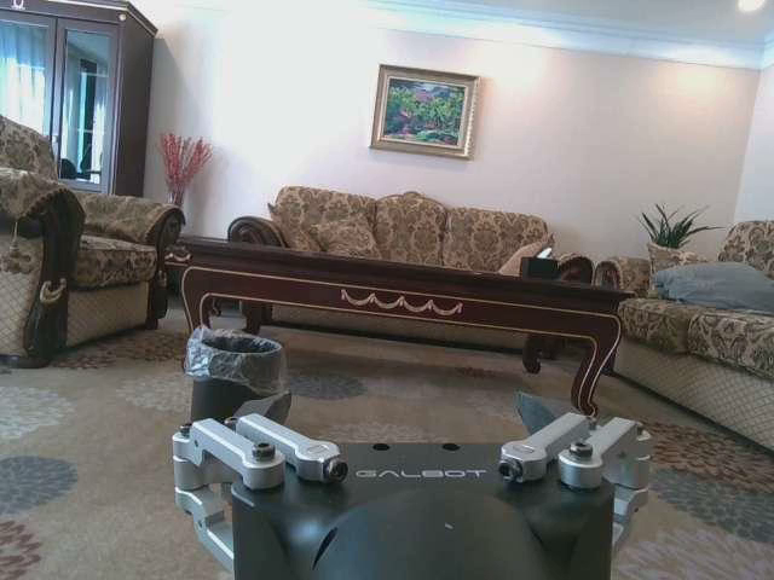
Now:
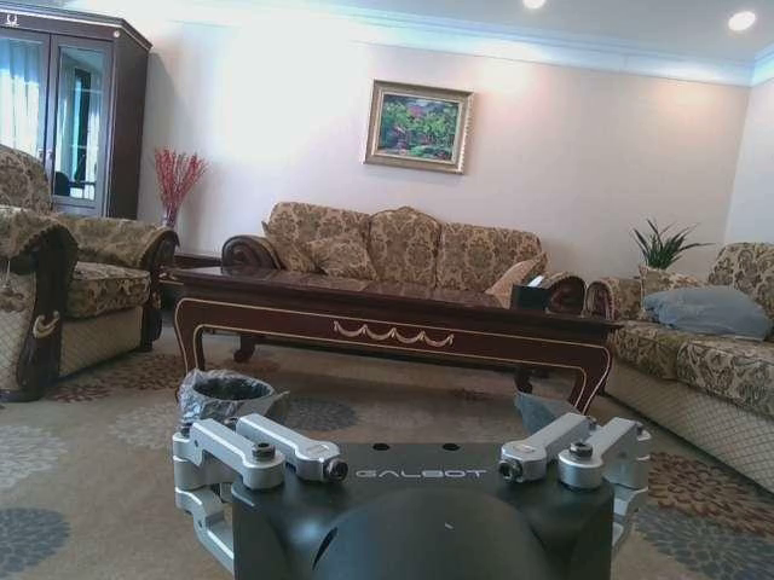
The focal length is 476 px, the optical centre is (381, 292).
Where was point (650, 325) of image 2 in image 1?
[659, 301]
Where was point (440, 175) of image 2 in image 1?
[447, 160]
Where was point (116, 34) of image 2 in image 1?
[122, 17]
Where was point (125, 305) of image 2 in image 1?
[131, 278]
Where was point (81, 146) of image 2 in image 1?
[87, 131]
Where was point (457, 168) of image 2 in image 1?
[464, 153]
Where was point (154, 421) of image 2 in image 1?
[161, 387]
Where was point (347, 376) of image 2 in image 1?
[354, 354]
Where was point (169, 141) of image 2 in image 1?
[175, 127]
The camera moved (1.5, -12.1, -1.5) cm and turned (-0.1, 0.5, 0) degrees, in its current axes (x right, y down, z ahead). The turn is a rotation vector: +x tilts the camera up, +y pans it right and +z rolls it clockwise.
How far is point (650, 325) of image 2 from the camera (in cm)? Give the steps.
Match in image 1: (659, 301)
Lens distortion: small
Without the rotation = (659, 301) rotated by (0.1, -0.5, 0) degrees = (653, 300)
Disparity in y = 300 - 325 = -25 px
Pixels from centre = 300 - 292 = 8 px
Depth = (focal length * move down - pixels from centre * move ahead) / disparity = (476 * (-12.1) - 8 * (-1.5)) / (-25) = (-5759.6 - (-12)) / (-25) = -5747.6 / (-25) = 229.9 cm
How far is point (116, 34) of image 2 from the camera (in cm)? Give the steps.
Match in image 1: (122, 17)
Lens distortion: small
Without the rotation = (122, 17) rotated by (0.1, -0.5, 0) degrees = (116, 15)
Disparity in y = 15 - 34 = -19 px
Pixels from centre = 15 - 292 = -277 px
Depth = (focal length * move down - pixels from centre * move ahead) / disparity = (476 * (-12.1) - (-277) * (-1.5)) / (-19) = (-5759.6 - 415.5) / (-19) = -6175.1 / (-19) = 325.0 cm
